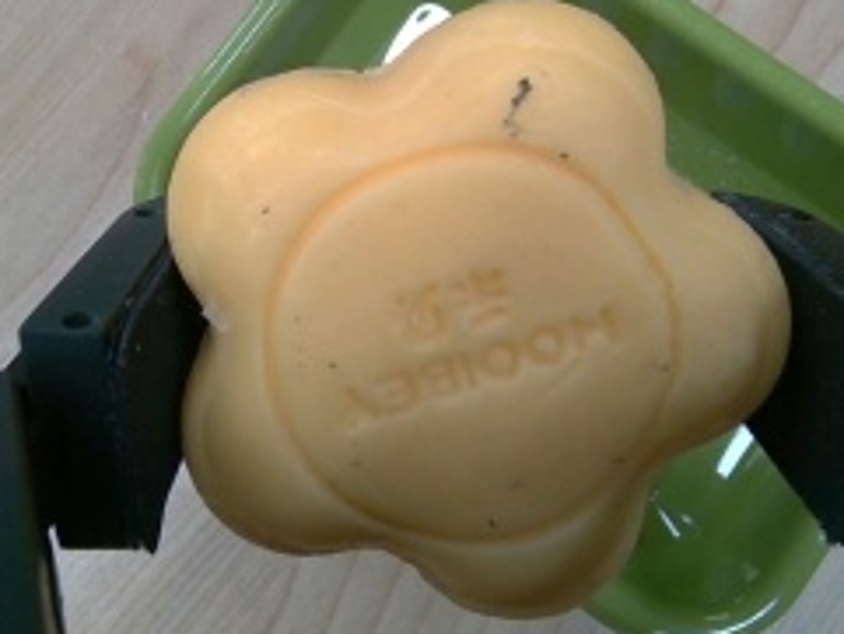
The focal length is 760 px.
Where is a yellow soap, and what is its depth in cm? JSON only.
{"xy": [499, 309], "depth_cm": 6.2}
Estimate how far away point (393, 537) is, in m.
0.07
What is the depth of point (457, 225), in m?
0.06
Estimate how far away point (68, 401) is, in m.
0.07
